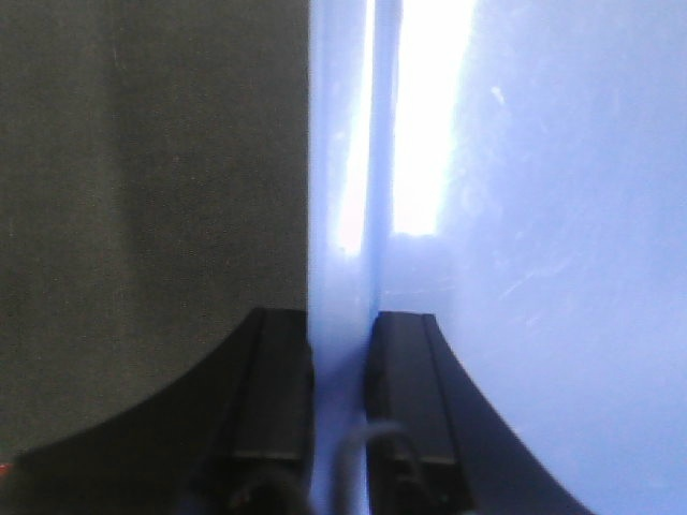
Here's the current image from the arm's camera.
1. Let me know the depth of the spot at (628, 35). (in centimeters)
15 centimeters.
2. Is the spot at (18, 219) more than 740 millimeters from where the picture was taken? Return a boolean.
False
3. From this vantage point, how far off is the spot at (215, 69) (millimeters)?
332 millimeters.
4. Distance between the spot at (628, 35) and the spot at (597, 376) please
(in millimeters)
100 millimeters.
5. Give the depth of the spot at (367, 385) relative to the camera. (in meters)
0.10 meters.
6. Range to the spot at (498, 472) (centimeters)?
7 centimeters.
